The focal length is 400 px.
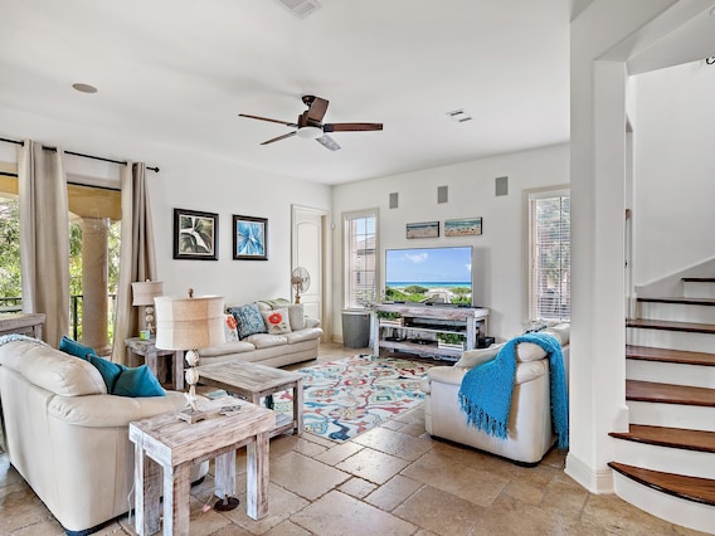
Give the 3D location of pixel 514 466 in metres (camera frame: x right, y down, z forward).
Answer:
(1.06, 1.35, 2.79)

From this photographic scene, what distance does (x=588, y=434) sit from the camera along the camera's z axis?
2519mm

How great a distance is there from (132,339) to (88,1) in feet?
11.1

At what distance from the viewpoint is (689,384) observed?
2759 mm

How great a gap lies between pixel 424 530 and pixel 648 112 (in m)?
4.07

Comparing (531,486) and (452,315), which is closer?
(531,486)

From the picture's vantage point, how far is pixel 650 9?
6.95 feet

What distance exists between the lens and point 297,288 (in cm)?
659

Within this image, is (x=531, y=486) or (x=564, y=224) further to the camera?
(x=564, y=224)

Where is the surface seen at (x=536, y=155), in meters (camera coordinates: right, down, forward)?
(2.34, -1.48, 5.38)

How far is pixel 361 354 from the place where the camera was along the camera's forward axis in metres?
6.27

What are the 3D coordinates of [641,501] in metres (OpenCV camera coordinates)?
(1.57, 1.29, 2.30)

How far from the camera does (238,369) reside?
11.3ft

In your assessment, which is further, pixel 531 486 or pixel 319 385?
pixel 319 385

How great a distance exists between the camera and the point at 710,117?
375 centimetres

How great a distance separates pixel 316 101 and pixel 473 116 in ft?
5.70

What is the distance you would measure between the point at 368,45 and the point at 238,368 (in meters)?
2.76

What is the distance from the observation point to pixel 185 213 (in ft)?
17.2

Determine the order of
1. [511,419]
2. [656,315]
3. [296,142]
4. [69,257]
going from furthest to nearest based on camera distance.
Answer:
1. [296,142]
2. [69,257]
3. [656,315]
4. [511,419]

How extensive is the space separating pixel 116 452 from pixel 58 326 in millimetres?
2723

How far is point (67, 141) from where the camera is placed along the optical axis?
4214 millimetres

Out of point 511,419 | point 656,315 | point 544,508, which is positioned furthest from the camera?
point 656,315

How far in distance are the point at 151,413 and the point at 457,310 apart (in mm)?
4181
